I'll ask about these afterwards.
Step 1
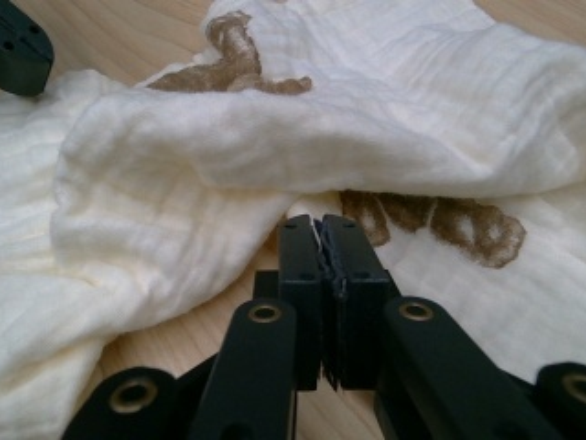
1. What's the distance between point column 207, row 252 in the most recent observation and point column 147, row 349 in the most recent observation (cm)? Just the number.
3.4
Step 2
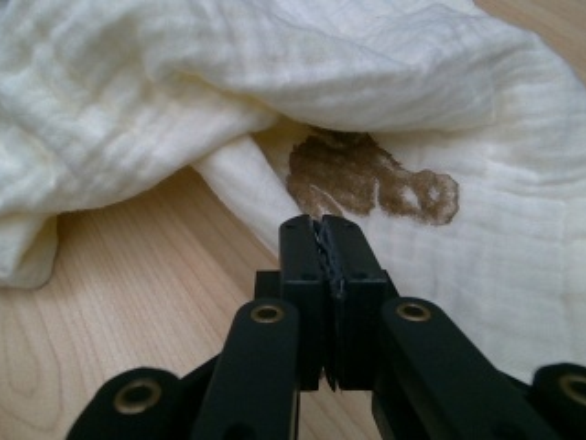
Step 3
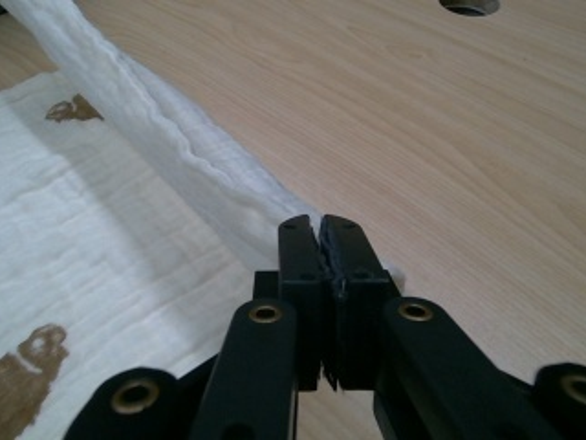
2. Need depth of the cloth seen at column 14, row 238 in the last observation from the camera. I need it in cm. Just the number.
19.9
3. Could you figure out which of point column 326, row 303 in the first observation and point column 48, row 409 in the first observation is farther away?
point column 48, row 409 in the first observation
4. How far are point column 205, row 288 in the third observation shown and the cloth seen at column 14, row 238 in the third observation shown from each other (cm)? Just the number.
10.7
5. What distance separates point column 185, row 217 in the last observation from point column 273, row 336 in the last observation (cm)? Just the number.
15.5
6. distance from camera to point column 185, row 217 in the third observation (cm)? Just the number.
20.7
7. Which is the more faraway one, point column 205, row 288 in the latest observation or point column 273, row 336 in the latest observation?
point column 205, row 288 in the latest observation
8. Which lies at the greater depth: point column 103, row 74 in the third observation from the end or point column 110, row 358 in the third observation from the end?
point column 103, row 74 in the third observation from the end
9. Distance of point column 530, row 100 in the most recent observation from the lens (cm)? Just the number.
26.4
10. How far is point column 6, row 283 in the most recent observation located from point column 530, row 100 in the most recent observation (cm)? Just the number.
32.2
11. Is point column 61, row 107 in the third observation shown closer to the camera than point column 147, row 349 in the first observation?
nope
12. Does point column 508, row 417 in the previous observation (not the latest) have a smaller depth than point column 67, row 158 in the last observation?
yep
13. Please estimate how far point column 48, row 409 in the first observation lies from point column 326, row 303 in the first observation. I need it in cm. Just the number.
8.8
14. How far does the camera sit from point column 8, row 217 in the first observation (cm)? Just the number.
13.9
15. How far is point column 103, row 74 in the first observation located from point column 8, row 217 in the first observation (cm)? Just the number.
8.1
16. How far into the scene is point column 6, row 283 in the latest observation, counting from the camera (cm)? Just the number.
18.5
